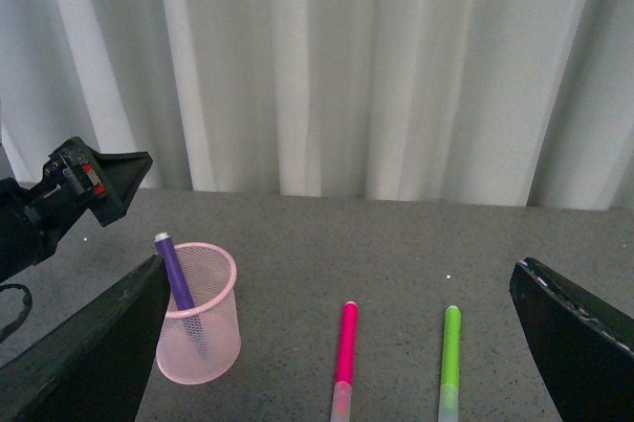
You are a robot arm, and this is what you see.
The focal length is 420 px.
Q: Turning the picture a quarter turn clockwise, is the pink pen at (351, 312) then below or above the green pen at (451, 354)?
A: Above.
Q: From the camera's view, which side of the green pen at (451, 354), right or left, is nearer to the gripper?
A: Left.
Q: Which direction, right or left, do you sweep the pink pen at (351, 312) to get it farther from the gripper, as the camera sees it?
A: Right.
